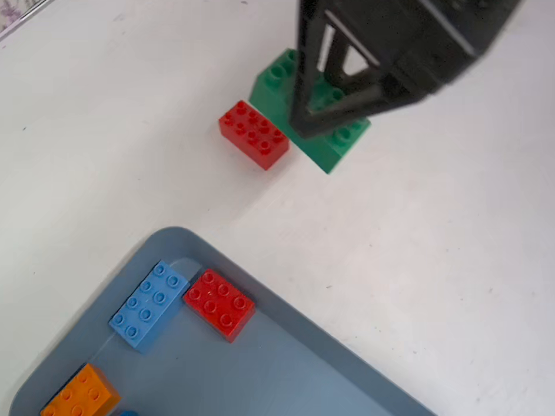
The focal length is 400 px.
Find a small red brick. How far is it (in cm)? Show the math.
Location: (220, 305)
Opposite edges: (193, 282), (245, 325)
Size in the image = √((245 − 193)² + (325 − 282)²) = 67 px
Actual size ≈ 5.3 cm
Distance from the camera = focal length × actual size / size in the image = 400 × 5.3 / 67 = 31.6 cm
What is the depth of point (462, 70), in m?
0.123
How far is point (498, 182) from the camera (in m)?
0.337
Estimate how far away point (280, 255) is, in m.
0.341
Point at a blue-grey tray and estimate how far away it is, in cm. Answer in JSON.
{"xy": [286, 396], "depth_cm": 29.6}
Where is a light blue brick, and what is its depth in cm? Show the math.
Location: (148, 305)
Opposite edges: (123, 339), (179, 271)
Size in the image = √((179 − 123)² + (339 − 271)²) = 88 px
Actual size ≈ 6.6 cm
Distance from the camera = focal length × actual size / size in the image = 400 × 6.6 / 88 = 30.0 cm
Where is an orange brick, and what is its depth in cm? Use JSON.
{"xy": [79, 405], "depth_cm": 29.2}
